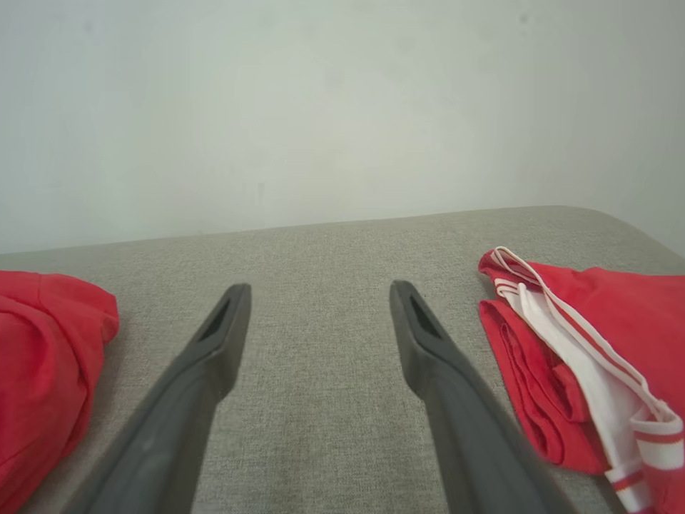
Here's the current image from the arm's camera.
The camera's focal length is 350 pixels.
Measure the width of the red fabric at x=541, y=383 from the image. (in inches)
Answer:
1.3
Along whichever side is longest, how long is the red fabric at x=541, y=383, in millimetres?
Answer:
90
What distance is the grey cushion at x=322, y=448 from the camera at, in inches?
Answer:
6.9
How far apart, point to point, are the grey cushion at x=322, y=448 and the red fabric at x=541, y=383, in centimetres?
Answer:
12.2
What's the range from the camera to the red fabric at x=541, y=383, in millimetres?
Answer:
186
